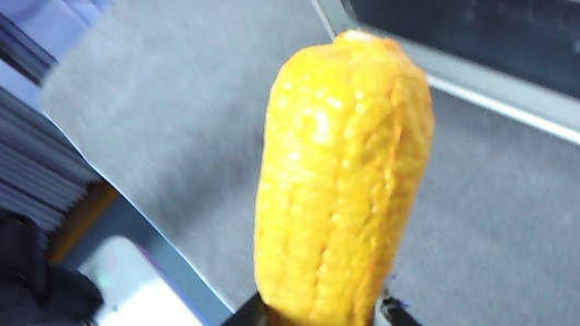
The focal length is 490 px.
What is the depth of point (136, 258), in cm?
53.0
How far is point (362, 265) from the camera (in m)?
0.112
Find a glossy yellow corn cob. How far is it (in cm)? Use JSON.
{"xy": [341, 190], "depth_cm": 10.5}
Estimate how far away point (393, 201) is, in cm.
10.8
